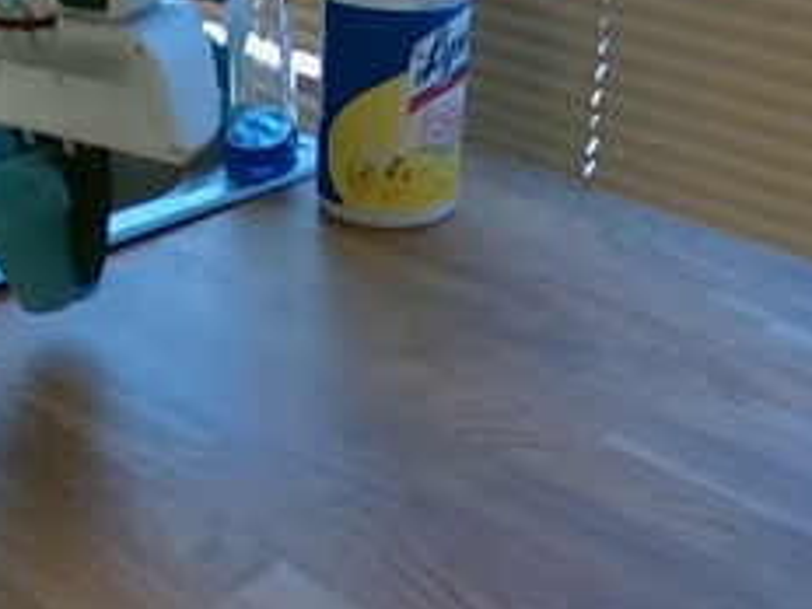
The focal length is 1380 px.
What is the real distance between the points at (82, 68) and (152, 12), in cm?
5.7
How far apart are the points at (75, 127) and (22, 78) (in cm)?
3.9
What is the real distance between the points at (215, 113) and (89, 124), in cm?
6.9
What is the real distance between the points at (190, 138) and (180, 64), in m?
0.04
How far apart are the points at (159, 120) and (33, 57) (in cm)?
8.3
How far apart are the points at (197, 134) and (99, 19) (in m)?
0.07
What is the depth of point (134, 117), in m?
0.71
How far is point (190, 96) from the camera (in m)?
0.69
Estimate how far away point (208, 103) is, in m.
0.70
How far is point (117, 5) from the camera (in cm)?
65.7
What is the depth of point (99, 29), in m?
0.68
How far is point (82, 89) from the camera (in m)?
0.72
